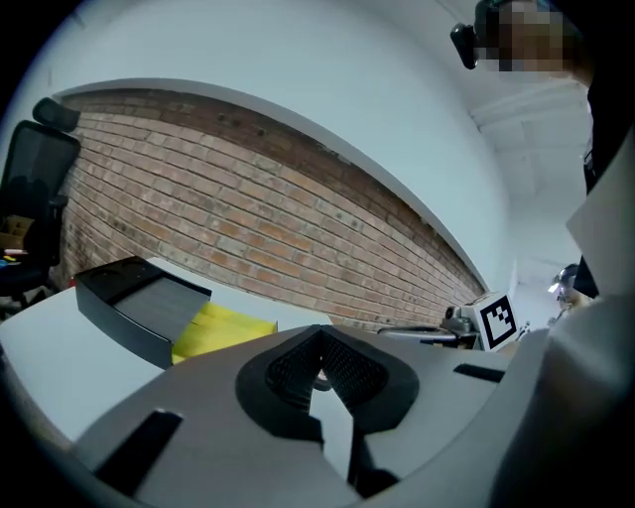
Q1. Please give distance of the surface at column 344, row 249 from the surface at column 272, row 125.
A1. It's about 0.624 m.

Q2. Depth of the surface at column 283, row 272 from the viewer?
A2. It's roughly 0.604 m from the lens.

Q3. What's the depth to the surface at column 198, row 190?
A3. That's 0.456 m.

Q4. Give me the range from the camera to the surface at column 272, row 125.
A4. I'd say 0.491 m.

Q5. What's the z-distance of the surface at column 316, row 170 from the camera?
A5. Close to 0.578 m.

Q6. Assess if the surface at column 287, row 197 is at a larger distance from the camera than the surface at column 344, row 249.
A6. no

